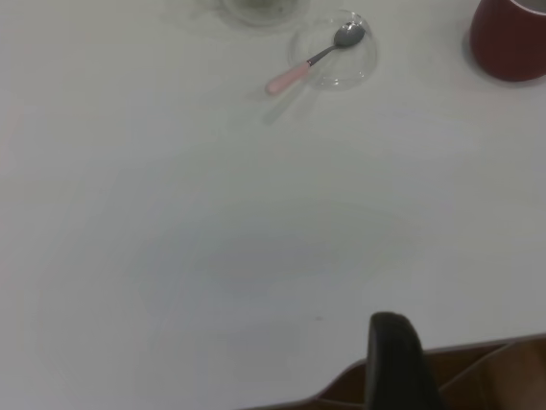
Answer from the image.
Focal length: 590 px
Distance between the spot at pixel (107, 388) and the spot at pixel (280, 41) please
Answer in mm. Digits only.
360
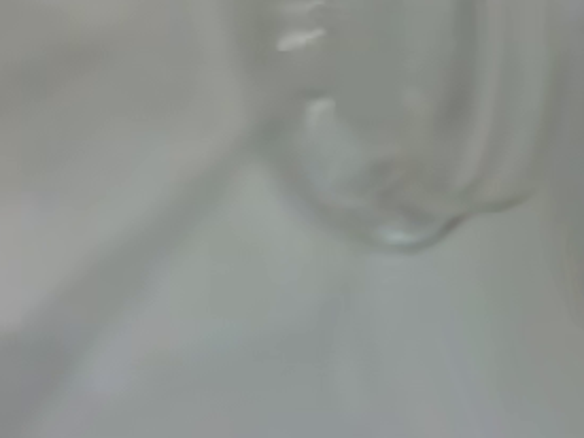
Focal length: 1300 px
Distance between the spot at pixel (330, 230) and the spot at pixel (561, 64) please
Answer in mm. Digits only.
110
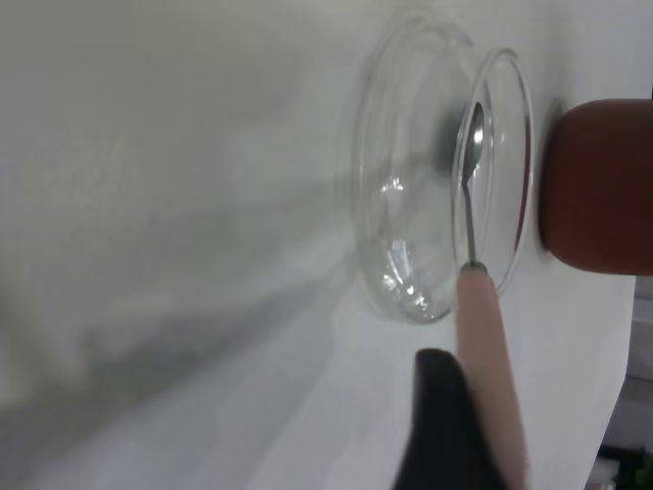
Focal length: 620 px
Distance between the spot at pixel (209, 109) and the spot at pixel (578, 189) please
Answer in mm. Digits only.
233
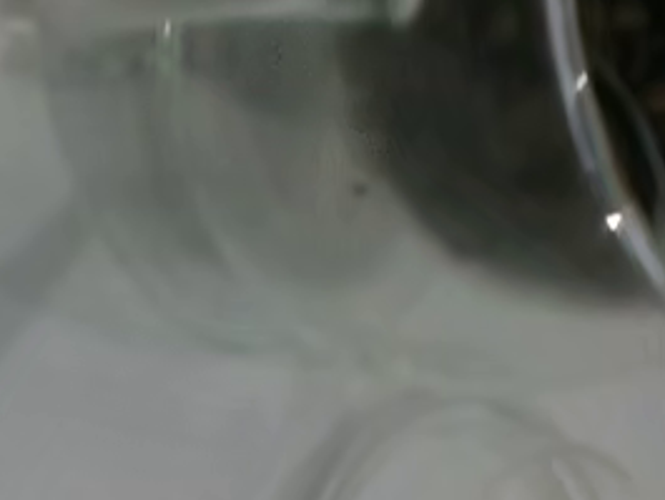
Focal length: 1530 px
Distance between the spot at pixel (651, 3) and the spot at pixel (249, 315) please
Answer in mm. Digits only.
78
